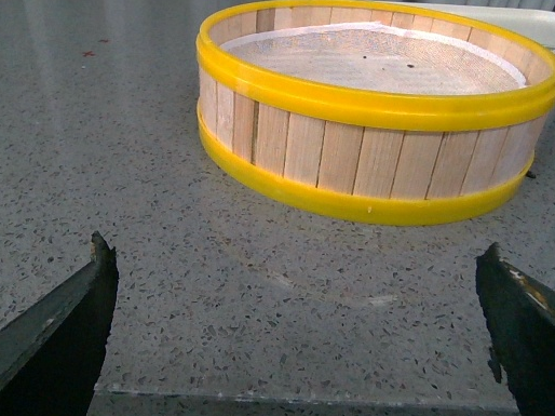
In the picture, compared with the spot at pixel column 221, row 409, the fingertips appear higher.
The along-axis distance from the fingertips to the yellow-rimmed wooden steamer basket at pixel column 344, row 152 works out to 0.100 metres.
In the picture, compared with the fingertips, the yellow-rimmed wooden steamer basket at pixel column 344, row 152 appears higher.
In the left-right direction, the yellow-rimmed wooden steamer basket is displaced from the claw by 0.033 metres to the right.
